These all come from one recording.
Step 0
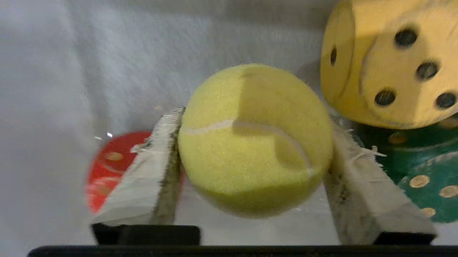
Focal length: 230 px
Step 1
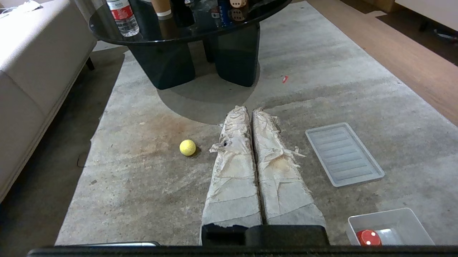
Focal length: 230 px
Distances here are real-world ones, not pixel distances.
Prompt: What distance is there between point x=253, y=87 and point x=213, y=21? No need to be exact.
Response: 48 centimetres.

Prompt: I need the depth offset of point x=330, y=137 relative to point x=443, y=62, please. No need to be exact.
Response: -26 centimetres.

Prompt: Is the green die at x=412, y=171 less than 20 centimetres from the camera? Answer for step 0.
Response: Yes.

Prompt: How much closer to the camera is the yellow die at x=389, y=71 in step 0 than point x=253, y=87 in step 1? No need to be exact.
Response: 115 centimetres.

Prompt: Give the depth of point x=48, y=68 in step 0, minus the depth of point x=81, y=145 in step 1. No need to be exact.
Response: -94 centimetres.

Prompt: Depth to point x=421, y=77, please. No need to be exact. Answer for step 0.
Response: 9 centimetres.

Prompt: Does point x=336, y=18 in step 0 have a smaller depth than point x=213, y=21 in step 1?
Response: Yes.

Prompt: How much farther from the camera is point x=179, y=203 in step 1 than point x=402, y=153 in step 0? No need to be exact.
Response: 72 centimetres.

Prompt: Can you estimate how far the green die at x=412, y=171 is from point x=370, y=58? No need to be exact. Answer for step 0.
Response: 6 centimetres.

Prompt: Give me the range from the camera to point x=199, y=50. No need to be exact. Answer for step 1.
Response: 160 centimetres.

